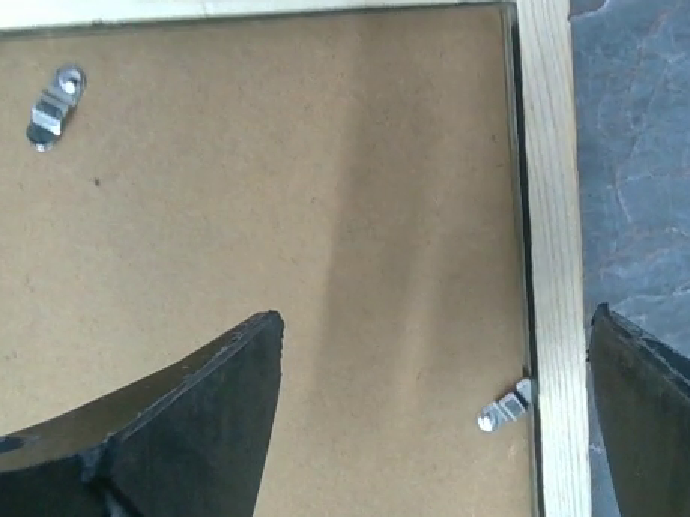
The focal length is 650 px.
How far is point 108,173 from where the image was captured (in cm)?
19.1

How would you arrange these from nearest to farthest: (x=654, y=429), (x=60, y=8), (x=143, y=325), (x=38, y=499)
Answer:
(x=38, y=499) < (x=654, y=429) < (x=60, y=8) < (x=143, y=325)

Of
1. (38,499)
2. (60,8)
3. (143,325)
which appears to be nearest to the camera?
(38,499)

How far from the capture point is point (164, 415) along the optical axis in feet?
0.30

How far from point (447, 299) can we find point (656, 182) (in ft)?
0.25

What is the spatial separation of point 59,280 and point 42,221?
0.055 ft

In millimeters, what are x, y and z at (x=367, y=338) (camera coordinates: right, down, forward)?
(8, 25, 202)

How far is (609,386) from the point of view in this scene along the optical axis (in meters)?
0.12

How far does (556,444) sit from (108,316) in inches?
5.66

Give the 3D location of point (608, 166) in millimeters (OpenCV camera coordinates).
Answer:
(81, -29, 192)

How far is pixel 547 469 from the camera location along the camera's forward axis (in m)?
0.21

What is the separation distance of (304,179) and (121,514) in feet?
0.42

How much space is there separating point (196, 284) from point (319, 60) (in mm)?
74

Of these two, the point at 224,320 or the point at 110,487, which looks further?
the point at 224,320

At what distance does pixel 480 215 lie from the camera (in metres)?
0.19

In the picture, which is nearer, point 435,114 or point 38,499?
point 38,499

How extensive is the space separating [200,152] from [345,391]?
0.08 m

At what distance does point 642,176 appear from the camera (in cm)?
19.2

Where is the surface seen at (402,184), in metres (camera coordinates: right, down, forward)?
(0.018, -0.022, 0.193)

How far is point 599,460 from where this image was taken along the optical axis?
210 millimetres

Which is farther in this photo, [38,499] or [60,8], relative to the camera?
[60,8]

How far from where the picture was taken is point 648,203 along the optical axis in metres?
0.19

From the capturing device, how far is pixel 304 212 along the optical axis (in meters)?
0.20
